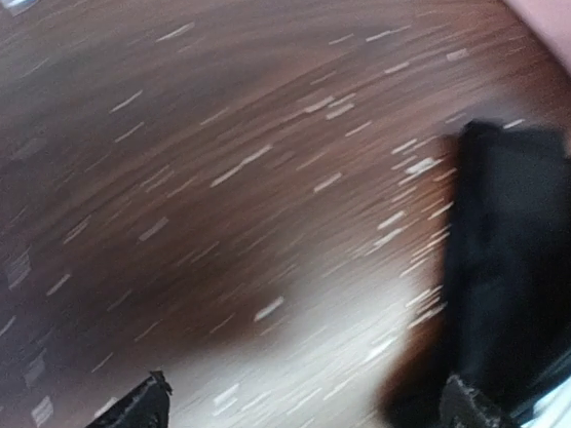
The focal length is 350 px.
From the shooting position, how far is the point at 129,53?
0.169 meters

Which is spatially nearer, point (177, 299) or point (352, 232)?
point (177, 299)

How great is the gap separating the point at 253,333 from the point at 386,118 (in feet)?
0.468

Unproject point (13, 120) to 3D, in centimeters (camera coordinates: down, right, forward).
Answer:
(-5.4, -15.6, 15.1)

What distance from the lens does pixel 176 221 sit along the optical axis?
6.48 inches

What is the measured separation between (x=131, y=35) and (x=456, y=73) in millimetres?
216

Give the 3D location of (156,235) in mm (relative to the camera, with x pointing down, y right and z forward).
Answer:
(10, -63, 162)

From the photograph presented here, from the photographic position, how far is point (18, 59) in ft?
0.508

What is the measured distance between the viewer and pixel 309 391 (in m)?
0.167

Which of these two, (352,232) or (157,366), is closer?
(157,366)

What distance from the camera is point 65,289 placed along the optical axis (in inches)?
5.85

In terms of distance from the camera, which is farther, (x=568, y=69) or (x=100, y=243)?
(x=568, y=69)

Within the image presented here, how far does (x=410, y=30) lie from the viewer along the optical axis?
20.9 centimetres

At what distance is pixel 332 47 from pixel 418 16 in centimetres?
8.3

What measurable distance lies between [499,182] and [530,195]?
0.073ft

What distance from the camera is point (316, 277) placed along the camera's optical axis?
0.175m

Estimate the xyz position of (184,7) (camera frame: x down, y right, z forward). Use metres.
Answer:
(-0.125, -0.063, 0.179)

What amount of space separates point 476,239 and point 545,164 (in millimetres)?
69

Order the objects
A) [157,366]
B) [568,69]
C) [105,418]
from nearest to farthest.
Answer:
1. [105,418]
2. [157,366]
3. [568,69]

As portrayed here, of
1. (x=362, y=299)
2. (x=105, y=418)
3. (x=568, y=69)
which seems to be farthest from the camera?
(x=568, y=69)

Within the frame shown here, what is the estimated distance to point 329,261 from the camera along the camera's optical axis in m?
0.177

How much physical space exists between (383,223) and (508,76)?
7.01 inches

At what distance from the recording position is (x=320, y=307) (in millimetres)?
174
